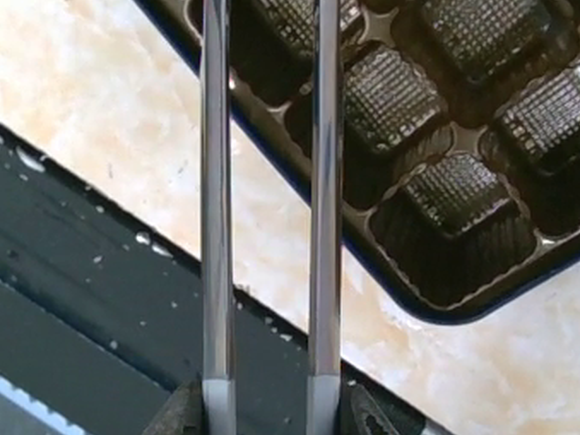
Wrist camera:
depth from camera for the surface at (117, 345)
~34.9 cm
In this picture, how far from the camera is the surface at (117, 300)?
~34.1 cm
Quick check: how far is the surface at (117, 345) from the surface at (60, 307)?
~3.2 cm
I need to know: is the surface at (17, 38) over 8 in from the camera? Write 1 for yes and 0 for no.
1
